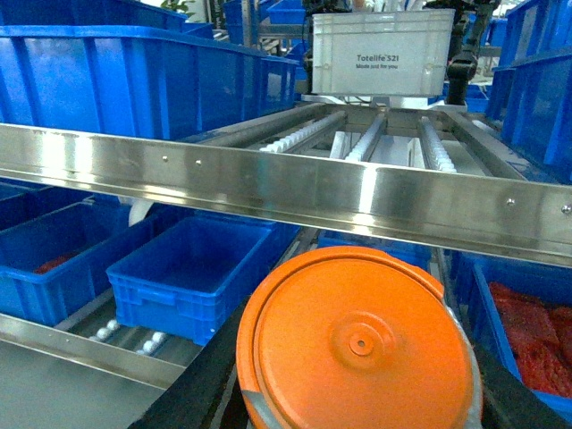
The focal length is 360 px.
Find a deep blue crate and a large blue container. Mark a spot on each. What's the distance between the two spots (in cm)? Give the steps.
Deep blue crate: pixel (195, 254), depth ≈ 134.6 cm
Large blue container: pixel (121, 80), depth ≈ 53.3 cm
Difference in the image plane ≈ 35.1 cm
Depth difference = 134.6 − 53.3 = 81.3 cm
Total distance = √(difference in the image plane² + depth difference²) = √(35.1² + 81.3²) = 88.6 cm
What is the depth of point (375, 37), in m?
1.015
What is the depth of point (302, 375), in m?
0.064
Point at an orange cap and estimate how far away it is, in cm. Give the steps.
Pixel: (350, 340)
Edges: (238, 337), (462, 337)
Size in pixels = 462 − 238 = 224 px
Real size ≈ 4.1 cm
Distance from the camera = focal length × real size / size in pixels = 360 × 4.1 / 224 = 6.6 cm
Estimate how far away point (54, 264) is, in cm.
127.0
